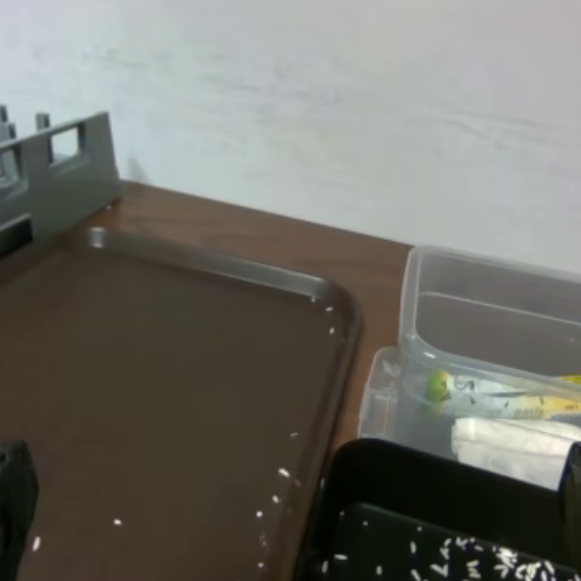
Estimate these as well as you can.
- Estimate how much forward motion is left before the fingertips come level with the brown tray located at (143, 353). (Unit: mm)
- Approx. 257 millimeters.
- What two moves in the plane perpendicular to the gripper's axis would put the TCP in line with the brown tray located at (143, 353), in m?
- Left 0.107 meters, then down 0.127 meters.
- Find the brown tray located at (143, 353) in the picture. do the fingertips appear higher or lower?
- Lower.
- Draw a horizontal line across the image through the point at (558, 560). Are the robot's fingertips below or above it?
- Above.
